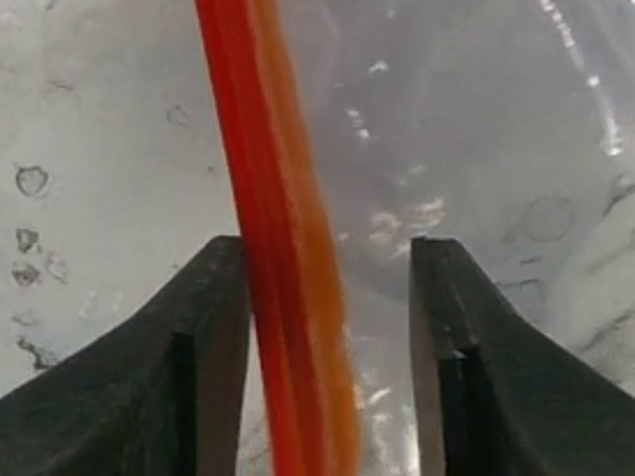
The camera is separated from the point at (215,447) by 11 cm.
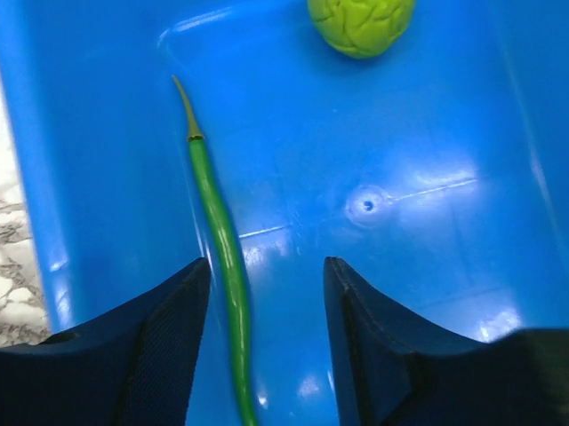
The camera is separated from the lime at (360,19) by 22 cm.
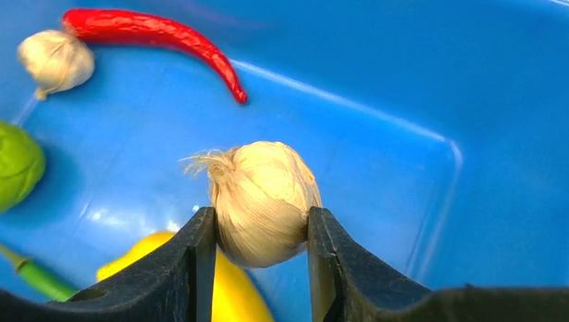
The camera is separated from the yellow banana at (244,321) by 23 cm.
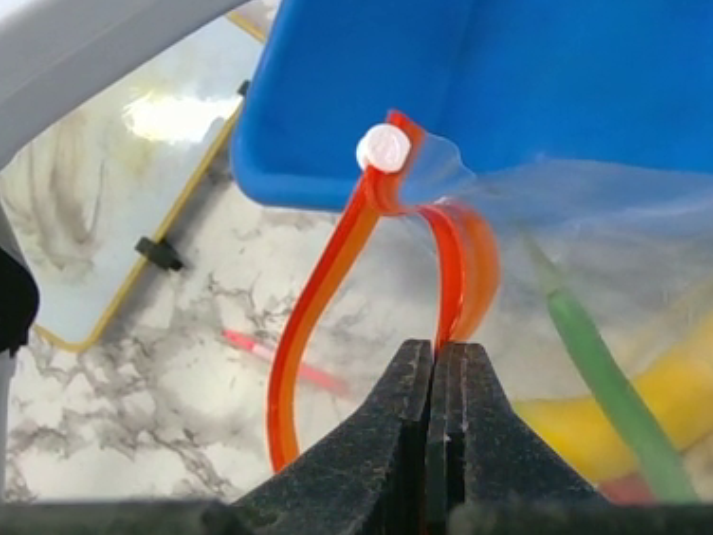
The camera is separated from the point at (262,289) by 62 cm.
